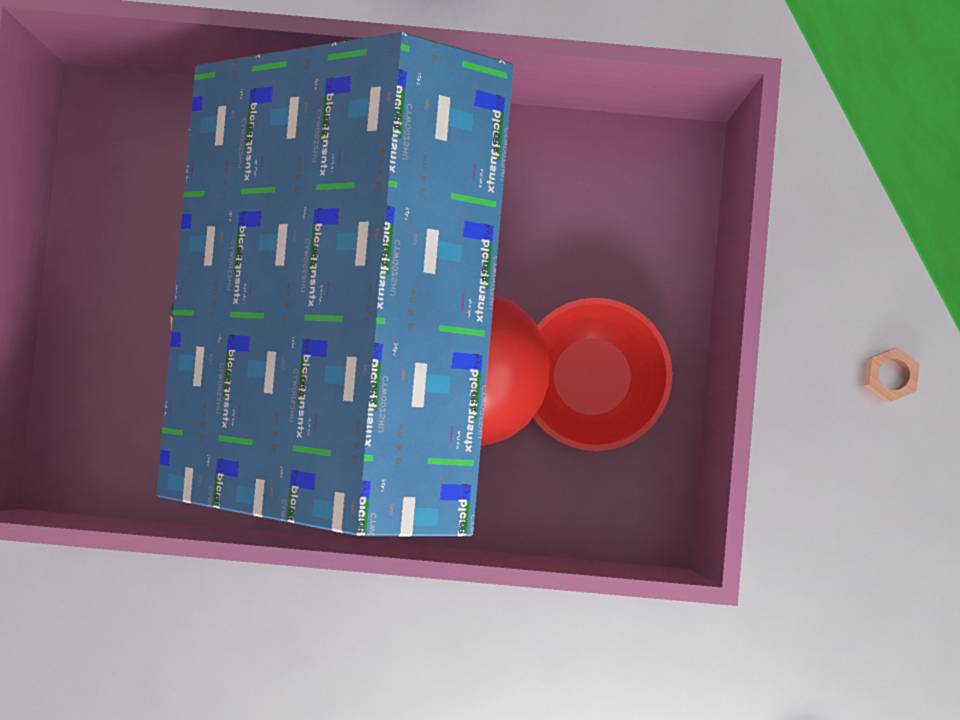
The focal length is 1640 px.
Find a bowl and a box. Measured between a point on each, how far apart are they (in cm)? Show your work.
Bowl: pixel (602, 374), depth ~ 88.3 cm
Box: pixel (338, 285), depth ~ 68.3 cm
Difference across the image ~ 13.1 cm
Depth difference = 88.3 - 68.3 = 20.0 cm
Total distance = sqrt(difference across the image**2 + depth difference**2) = sqrt(13.1**2 + 20.0**2) = 23.9 cm
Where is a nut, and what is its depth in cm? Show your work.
Position in the image: (908, 372)
Opposite edges: (864, 386), (918, 364)
Size in pixels = sqrt((918 - 864)**2 + (386 - 364)**2) = 58 px
True size ~ 3.1 cm
Distance = focal length * true size / size in pixels = 1640 * 3.1 / 58 = 87.7 cm
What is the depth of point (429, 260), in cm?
68.1
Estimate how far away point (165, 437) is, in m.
0.770
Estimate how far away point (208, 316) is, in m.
0.752
